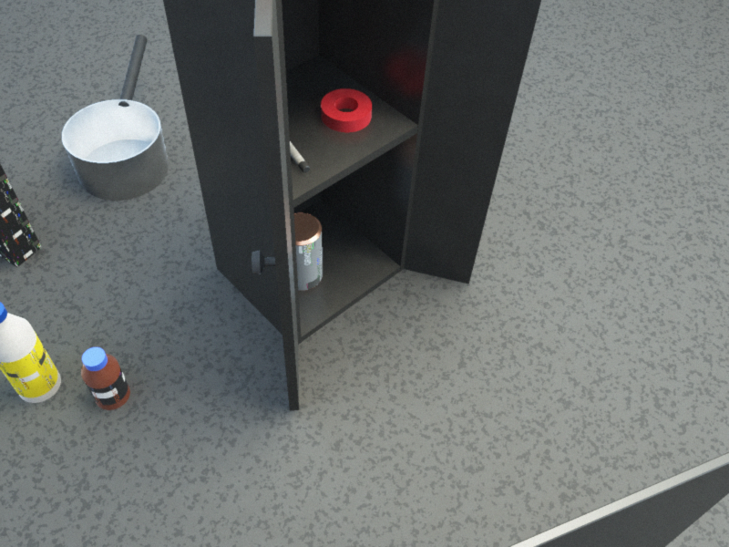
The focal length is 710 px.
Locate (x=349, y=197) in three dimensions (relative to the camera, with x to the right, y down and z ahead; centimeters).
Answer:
(-2.6, -12.9, 119.9)

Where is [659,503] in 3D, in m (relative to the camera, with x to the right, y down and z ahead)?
(0.239, 0.187, 0.573)

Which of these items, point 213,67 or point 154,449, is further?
point 154,449

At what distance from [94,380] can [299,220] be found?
1.223 feet

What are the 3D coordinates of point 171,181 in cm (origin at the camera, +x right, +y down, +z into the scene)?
(-35.9, -17.1, 131.4)

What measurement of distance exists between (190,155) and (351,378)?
0.577 m

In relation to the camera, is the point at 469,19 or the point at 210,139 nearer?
the point at 469,19

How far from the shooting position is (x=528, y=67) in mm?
1580

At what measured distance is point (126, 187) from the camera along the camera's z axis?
4.128ft

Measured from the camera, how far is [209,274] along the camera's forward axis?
118.3 cm

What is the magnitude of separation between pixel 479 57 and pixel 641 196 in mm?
629

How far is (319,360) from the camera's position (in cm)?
108.9

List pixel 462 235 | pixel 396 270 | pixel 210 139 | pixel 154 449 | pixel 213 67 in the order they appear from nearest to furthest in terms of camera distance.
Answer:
pixel 213 67 < pixel 210 139 < pixel 154 449 < pixel 462 235 < pixel 396 270

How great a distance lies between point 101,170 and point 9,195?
0.548ft

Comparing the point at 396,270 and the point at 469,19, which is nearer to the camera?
the point at 469,19

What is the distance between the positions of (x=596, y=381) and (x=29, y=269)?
0.935 metres

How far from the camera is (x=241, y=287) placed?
114.4 cm

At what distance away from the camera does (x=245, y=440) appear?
39.47 inches

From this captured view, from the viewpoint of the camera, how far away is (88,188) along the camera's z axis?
1.271 meters

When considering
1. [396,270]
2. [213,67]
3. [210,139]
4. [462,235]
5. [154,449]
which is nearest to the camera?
[213,67]

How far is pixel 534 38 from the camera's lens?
64.92 inches

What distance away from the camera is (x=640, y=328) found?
1149 mm

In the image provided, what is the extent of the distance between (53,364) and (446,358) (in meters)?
0.584
